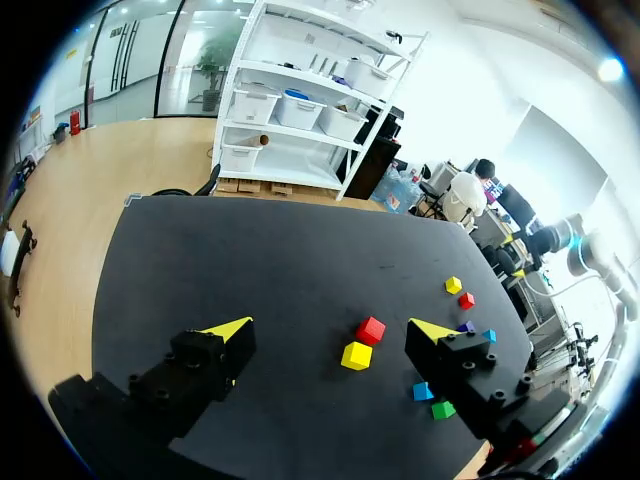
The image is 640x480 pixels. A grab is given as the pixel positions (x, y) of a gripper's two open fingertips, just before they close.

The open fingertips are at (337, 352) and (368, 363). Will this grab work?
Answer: Yes

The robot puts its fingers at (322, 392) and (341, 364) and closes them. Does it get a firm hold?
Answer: No

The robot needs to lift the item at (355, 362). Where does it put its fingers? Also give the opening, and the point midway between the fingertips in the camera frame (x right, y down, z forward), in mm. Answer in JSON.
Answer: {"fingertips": [[335, 348], [370, 365]], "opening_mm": 62, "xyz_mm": [34, 163, 273]}

